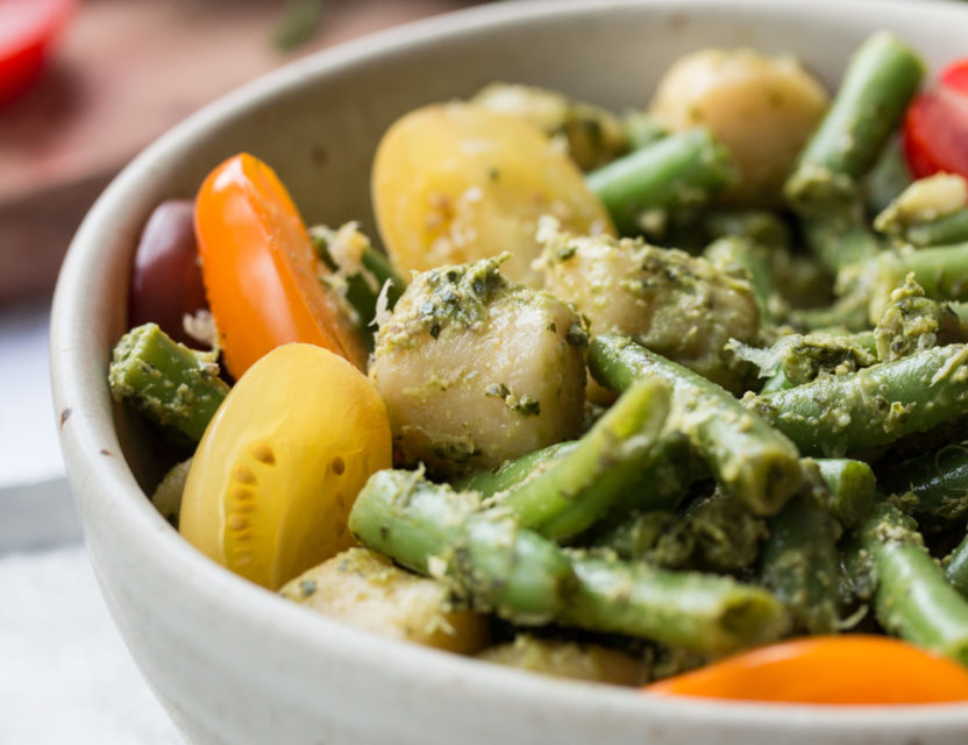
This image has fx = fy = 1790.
Give the true size of the orange cherry tomato located at x=265, y=269 along its longest axis. -> ~1.2 inches
Grasp planning: width of the orange cherry tomato located at x=265, y=269? -> ~0.5 inches
Which one is more in the foreground, the green bean located at x=552, y=572 or the red cherry tomato located at x=166, y=271? -> the green bean
Do you know how wide the yellow cherry tomato located at x=284, y=465 is? -> ~0.7 inches
Depth reading at the yellow cherry tomato located at x=284, y=465? -> ~7.5 inches
